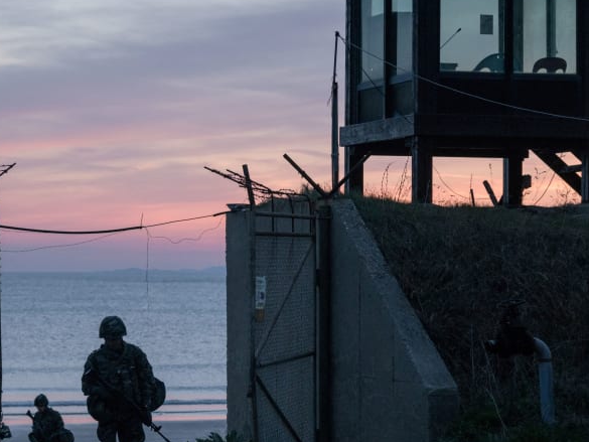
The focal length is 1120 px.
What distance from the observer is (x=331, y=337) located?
1320 cm

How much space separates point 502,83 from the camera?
1756cm

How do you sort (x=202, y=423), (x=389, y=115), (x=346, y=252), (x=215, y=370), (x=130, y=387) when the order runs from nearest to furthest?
(x=130, y=387)
(x=346, y=252)
(x=389, y=115)
(x=202, y=423)
(x=215, y=370)

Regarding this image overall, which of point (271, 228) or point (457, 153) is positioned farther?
point (457, 153)

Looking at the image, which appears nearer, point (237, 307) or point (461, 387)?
point (461, 387)

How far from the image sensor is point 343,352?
12942mm

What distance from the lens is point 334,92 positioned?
17.8 m

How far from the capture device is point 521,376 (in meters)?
12.5

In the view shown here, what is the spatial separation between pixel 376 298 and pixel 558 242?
2983 millimetres

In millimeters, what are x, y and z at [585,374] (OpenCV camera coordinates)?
(3176, 1675, 12620)

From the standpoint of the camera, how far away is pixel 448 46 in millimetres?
17505

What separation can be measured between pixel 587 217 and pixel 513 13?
400 centimetres

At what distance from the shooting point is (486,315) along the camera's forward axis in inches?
510

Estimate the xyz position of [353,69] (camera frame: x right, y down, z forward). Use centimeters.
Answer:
(99, -254, 1898)

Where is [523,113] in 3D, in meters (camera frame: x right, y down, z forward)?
(3.50, -1.66, 17.55)

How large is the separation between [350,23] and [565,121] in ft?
12.5

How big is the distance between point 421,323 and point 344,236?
140cm

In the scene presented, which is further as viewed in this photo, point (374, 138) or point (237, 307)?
point (374, 138)

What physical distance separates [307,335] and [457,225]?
246 centimetres

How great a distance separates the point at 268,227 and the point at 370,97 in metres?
4.87

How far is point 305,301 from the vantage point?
43.3ft

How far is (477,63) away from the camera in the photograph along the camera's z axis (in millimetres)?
17591

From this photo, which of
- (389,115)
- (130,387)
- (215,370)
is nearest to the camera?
(130,387)
